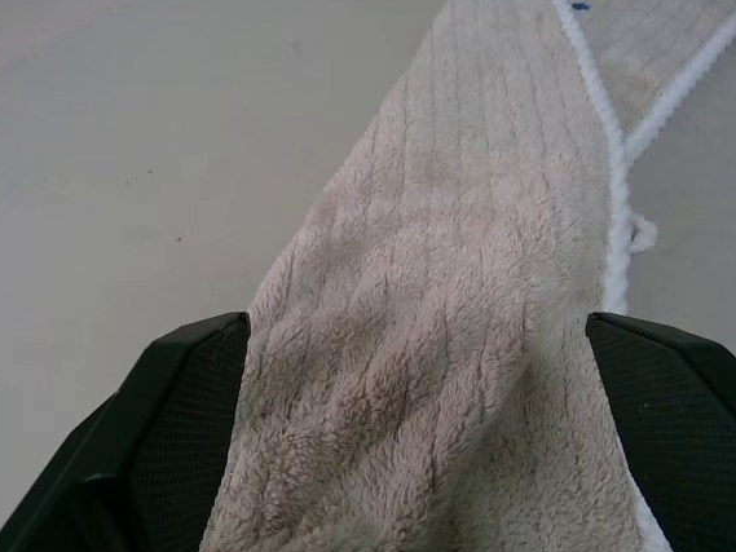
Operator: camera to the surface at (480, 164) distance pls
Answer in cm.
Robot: 18.9
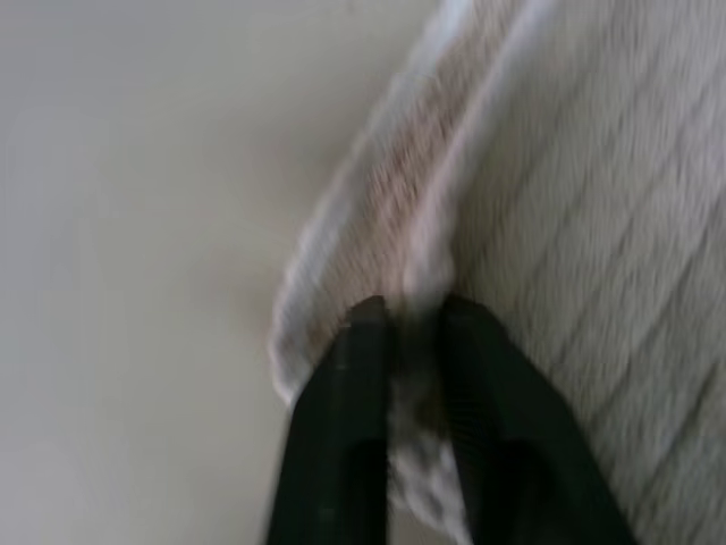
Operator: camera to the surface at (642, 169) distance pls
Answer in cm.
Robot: 8.5
